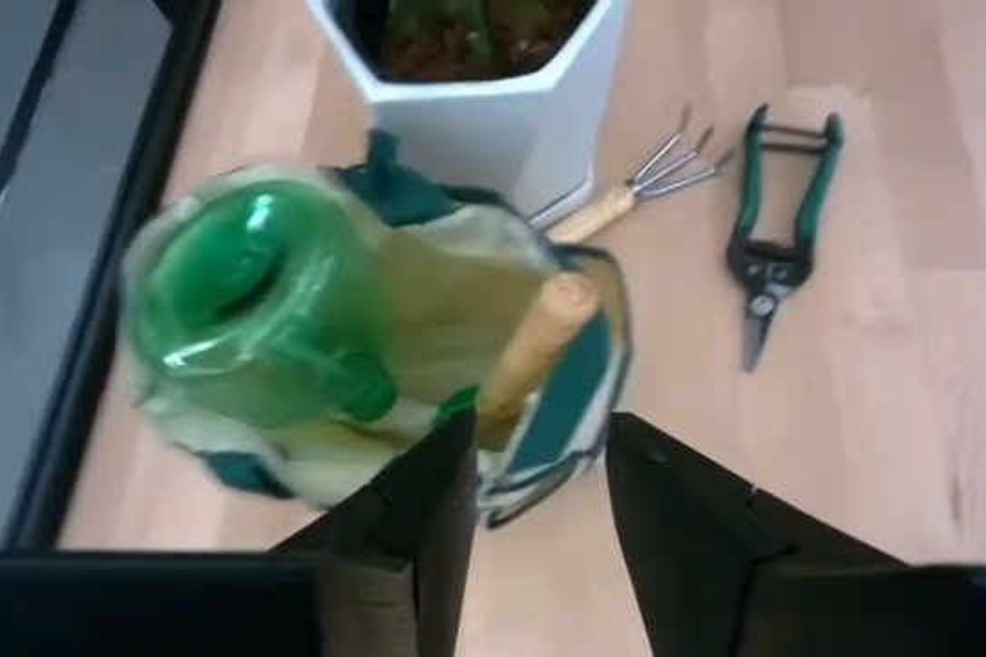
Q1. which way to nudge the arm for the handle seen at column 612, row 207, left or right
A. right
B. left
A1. A. right

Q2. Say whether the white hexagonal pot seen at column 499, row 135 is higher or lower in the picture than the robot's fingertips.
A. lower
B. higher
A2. B. higher

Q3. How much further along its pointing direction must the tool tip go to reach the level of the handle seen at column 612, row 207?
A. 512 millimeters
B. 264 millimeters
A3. B. 264 millimeters

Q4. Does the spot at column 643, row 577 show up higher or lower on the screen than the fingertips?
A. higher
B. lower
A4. B. lower

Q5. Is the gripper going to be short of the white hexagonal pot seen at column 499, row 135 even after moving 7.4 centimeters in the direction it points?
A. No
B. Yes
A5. B. Yes

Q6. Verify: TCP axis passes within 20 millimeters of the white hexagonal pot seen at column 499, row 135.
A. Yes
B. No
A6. B. No

